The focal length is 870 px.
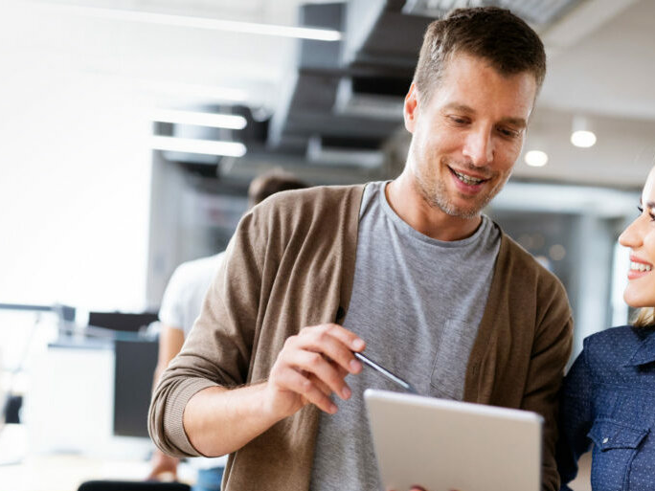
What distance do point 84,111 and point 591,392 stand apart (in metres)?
10.3

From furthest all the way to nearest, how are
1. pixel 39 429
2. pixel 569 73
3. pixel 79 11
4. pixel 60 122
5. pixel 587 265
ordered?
pixel 587 265 > pixel 60 122 > pixel 569 73 > pixel 79 11 > pixel 39 429

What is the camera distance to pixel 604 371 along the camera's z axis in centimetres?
163

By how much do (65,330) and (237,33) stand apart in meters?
2.68

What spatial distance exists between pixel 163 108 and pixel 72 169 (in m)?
2.68

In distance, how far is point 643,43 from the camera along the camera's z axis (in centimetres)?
614

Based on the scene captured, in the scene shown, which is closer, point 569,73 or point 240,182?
point 569,73

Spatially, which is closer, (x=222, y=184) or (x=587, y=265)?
(x=587, y=265)

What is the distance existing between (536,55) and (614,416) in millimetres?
674

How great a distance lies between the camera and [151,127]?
1137 centimetres

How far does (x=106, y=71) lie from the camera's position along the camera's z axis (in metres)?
8.16

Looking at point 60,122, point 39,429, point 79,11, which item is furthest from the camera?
point 60,122

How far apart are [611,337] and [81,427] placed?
3363mm

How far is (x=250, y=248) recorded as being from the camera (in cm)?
156

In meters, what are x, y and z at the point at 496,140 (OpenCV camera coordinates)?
(0.29, -0.18, 1.49)

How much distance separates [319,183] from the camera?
49.4 ft

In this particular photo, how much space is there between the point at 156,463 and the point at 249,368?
2194mm

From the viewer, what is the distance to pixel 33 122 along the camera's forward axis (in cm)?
1133

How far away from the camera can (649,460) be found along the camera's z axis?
149 cm

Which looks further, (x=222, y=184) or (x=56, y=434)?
(x=222, y=184)

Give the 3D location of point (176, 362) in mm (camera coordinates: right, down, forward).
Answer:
(-248, 194, 1489)

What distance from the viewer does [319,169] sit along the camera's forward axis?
44.5 feet

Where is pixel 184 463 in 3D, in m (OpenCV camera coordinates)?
(-0.62, 0.95, 3.91)
